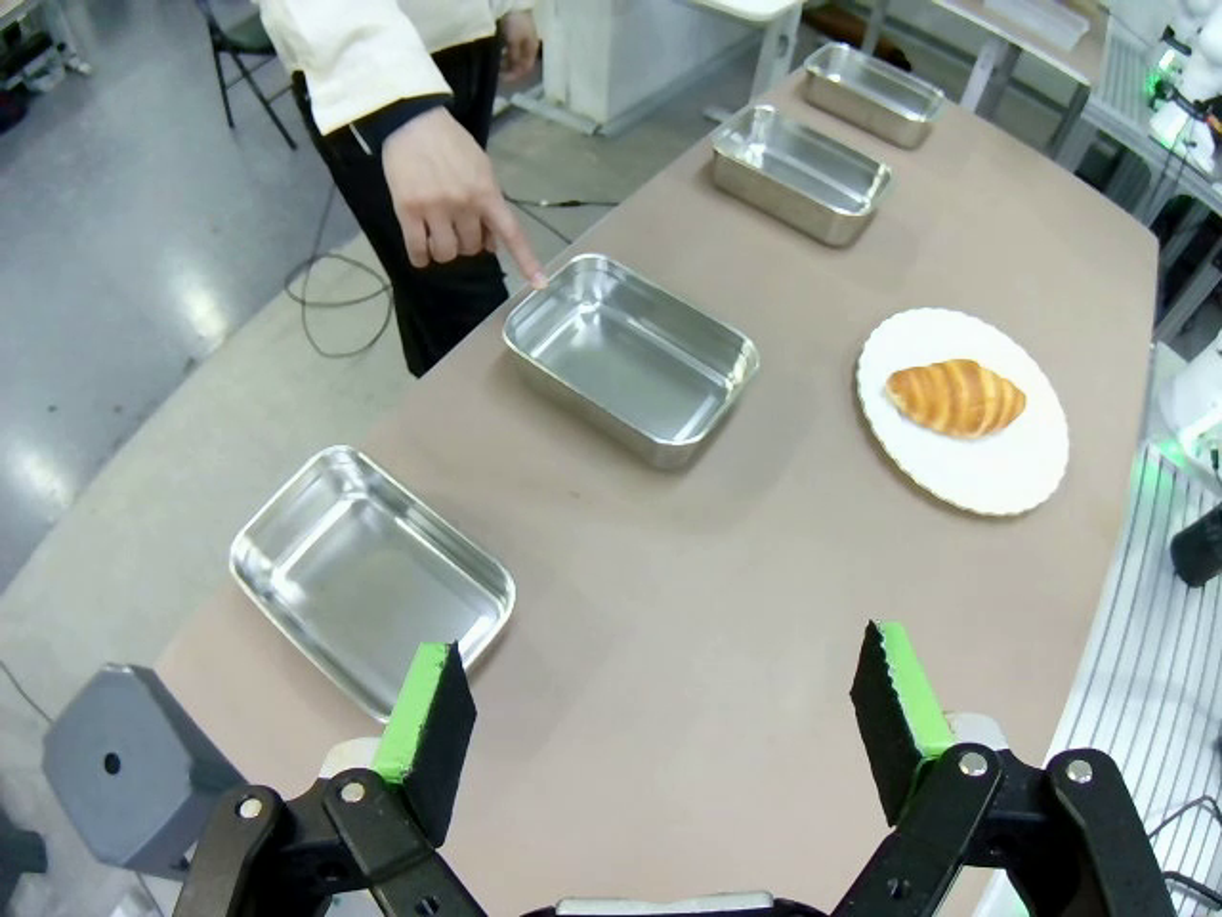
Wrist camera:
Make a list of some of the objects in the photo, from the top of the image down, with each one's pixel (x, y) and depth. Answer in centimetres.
1. black chair: [245, 37], 174.4 cm
2. rectangular metal tray: [871, 94], 84.3 cm
3. rectangular metal tray: [789, 170], 73.5 cm
4. rectangular metal tray: [653, 371], 58.2 cm
5. croissant: [955, 398], 54.8 cm
6. white plate: [1011, 472], 54.8 cm
7. black cup: [1196, 551], 64.3 cm
8. rectangular metal tray: [352, 568], 48.2 cm

